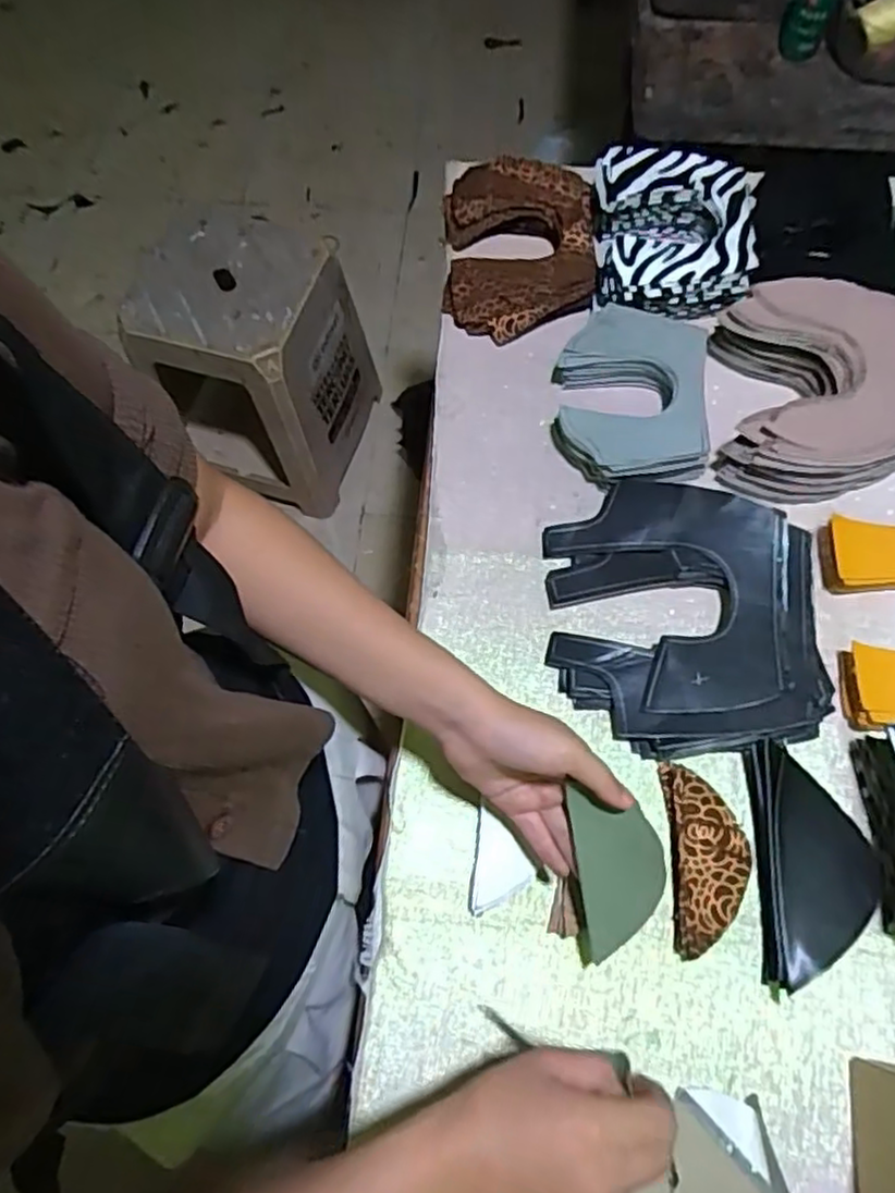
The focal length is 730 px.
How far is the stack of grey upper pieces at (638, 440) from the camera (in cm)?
61.8
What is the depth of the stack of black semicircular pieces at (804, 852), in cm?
48.2
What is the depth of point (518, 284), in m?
0.66
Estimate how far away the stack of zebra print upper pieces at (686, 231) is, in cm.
67.1
